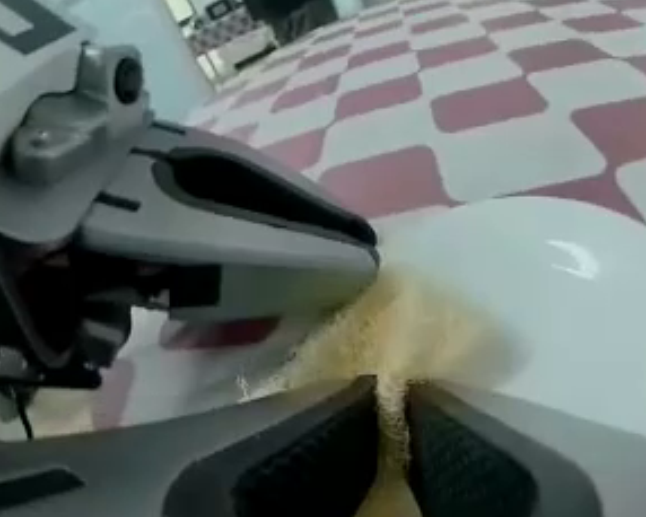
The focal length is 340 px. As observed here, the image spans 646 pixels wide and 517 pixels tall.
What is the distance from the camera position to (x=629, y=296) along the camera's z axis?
95 millimetres

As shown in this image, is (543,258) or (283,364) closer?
(543,258)

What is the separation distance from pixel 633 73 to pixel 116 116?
332 millimetres

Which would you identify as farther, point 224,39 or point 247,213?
point 224,39

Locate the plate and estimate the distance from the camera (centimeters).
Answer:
(622, 301), 9.6 centimeters

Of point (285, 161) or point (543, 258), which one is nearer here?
point (543, 258)

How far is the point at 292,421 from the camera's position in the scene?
0.08m

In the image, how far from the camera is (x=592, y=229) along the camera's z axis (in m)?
0.11

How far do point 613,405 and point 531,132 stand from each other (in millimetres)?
169

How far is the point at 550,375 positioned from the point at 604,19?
0.42m

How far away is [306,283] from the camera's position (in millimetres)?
121

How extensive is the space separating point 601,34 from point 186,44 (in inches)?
65.47

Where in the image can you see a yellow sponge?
(391, 342)

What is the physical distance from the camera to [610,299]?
0.10 metres

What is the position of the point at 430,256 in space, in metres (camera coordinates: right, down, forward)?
(0.048, 0.000, 0.149)

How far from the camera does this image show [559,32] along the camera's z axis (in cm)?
25.5

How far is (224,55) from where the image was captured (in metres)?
3.41

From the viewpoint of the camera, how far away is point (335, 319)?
0.480 ft

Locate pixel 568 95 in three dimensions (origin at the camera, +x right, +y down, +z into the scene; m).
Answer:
(0.176, -0.116, 0.187)
